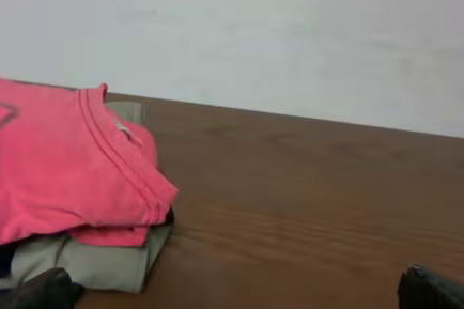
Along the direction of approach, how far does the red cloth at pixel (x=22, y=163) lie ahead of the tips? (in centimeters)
about 14.4 cm
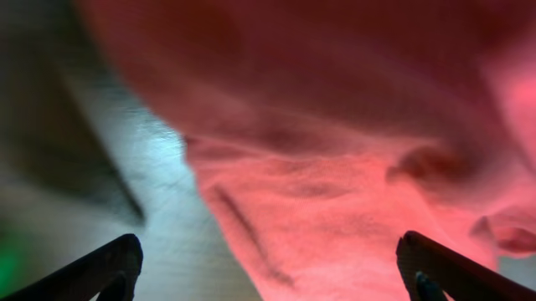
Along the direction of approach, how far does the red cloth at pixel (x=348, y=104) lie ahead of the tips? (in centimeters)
about 1.3 cm
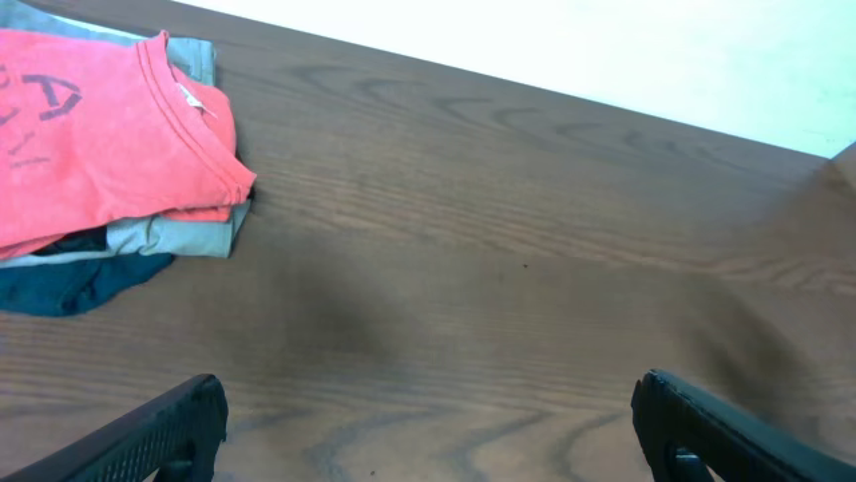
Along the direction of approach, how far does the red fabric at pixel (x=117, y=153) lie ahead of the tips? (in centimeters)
about 24.5 cm
